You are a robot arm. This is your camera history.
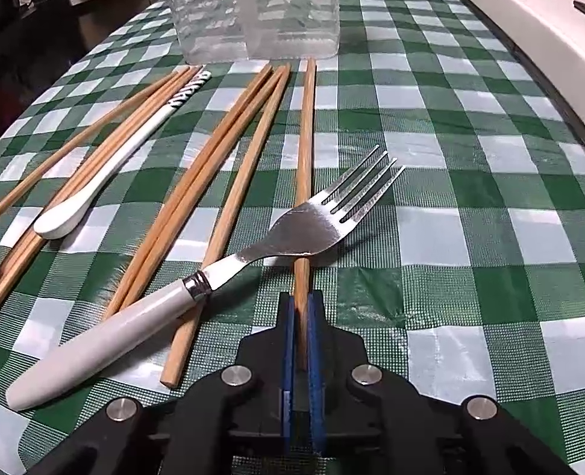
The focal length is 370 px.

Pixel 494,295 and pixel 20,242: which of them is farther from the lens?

pixel 20,242

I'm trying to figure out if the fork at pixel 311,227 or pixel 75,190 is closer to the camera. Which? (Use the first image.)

the fork at pixel 311,227

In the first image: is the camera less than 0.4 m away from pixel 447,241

yes

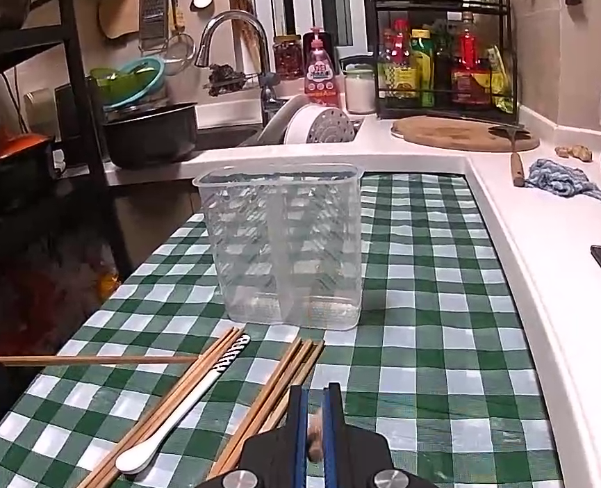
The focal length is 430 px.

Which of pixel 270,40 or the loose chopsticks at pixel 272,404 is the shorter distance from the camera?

the loose chopsticks at pixel 272,404

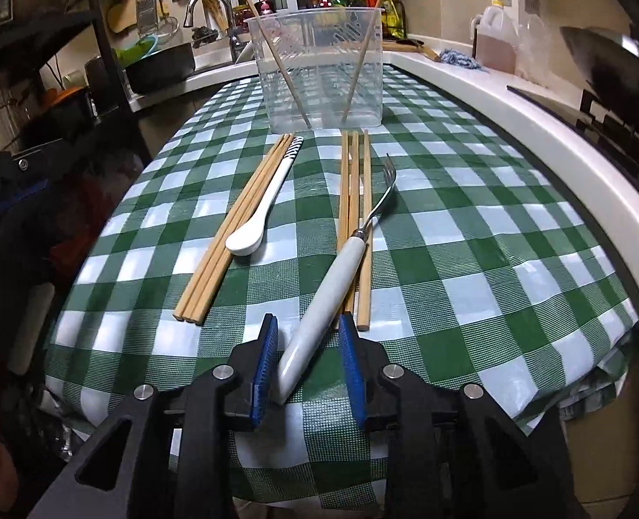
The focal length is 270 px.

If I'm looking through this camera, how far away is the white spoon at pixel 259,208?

~0.194 m

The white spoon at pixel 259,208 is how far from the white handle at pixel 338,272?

~0.089 m

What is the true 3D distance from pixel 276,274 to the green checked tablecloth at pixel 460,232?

~0.129 m

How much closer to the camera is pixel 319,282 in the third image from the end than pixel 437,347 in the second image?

0.223 m

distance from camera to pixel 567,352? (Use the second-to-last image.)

~0.265 m

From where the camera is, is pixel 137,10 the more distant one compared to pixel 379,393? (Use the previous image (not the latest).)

yes

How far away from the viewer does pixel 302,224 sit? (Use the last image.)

~0.183 m

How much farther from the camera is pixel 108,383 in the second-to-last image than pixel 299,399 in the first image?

0.249 m

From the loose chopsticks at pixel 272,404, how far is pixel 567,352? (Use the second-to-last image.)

~0.237 m

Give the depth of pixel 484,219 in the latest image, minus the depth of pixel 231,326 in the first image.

0.039 m

